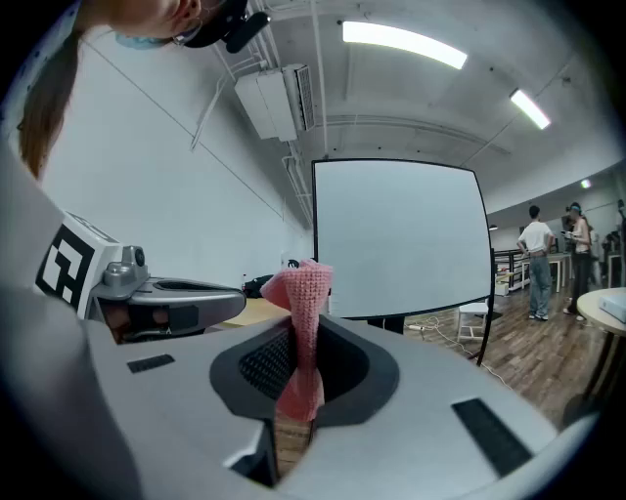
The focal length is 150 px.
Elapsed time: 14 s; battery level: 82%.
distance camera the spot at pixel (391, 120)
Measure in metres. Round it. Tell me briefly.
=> Depth: 1.9 meters.
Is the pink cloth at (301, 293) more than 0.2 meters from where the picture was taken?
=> No.
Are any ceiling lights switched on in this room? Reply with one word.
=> Yes
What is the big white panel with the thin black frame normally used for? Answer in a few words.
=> Writing on or displaying images
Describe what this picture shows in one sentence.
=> A fisheye view from a gripper holding a piece of pink textured cloth, with a large white board, a wooden floor and people standing in the background.
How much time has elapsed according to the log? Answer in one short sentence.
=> The elapsed time is 14 s.
